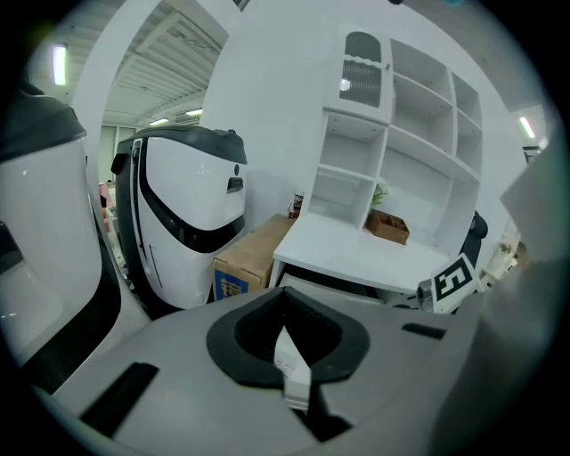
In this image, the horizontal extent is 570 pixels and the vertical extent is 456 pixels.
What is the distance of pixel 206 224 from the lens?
0.465 metres

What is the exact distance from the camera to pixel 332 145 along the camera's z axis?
0.685 metres

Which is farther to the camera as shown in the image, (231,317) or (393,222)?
(393,222)

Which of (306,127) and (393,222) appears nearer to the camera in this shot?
(393,222)

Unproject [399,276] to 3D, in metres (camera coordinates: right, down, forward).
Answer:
(0.308, 0.137, 0.279)

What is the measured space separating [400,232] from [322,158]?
0.577m

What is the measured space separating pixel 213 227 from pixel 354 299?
22.12 inches

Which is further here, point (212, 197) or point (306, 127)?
point (306, 127)

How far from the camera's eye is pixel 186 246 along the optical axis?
1.411ft

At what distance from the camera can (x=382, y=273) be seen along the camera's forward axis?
283 mm

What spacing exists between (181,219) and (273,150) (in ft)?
2.221

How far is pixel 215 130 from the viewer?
0.432 meters

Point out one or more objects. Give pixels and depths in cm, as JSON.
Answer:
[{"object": "desk", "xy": [346, 246], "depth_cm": 40.6}]

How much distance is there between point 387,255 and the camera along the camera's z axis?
39.7 centimetres

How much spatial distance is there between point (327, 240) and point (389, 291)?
26.6 cm

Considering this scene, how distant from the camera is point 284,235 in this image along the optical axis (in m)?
0.572

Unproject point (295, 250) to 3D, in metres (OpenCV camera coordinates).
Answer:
(0.029, 0.063, 0.323)

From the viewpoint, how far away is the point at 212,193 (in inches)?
17.96
